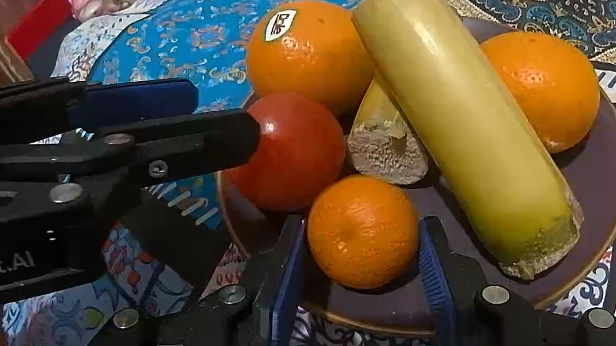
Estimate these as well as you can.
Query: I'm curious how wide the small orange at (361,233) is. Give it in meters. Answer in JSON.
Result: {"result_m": 0.036}
